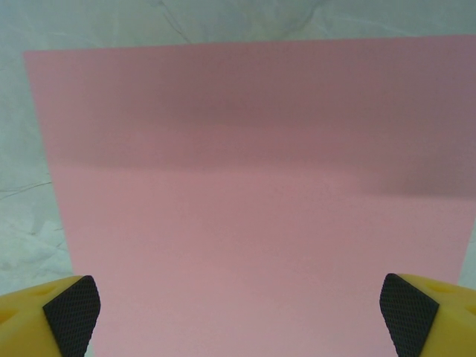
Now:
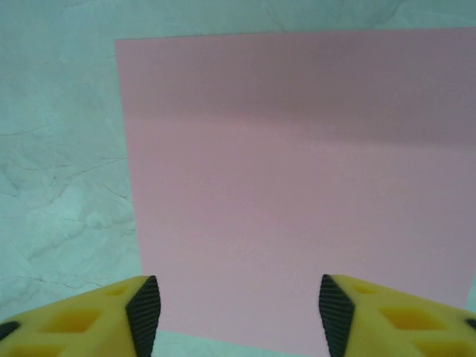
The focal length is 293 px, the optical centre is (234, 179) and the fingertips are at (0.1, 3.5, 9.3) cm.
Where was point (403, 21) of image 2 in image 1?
[321, 28]
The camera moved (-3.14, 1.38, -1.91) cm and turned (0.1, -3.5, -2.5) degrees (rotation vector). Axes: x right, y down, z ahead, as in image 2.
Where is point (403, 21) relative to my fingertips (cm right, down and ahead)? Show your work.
In image 1: (321, 28)
Lens distortion: small
Without the rotation = (321, 28) rotated by (-0.1, 3.5, 2.5) degrees = (347, 30)
Parallax in x = 347 - 403 = -56 px
Pixels from centre = 347 - 234 = 113 px
Depth = (focal length × move right - pixels from centre × move ahead) / parallax = (293 × (-3.14) - 113 × (-1.91)) / (-56) = (-920.02 - (-215.83)) / (-56) = -704.19 / (-56) = 12.6 cm
Right of the camera ≈ 7.4 cm
Down from the camera ≈ -6.9 cm
From the fingertips = (right, down, depth) - fingertips = (7.4, -6.9, 12.6) - (0.1, 3.5, 9.3) = (7.3, -10.4, 3.3) cm
Would closing now pinch that exact spot? no
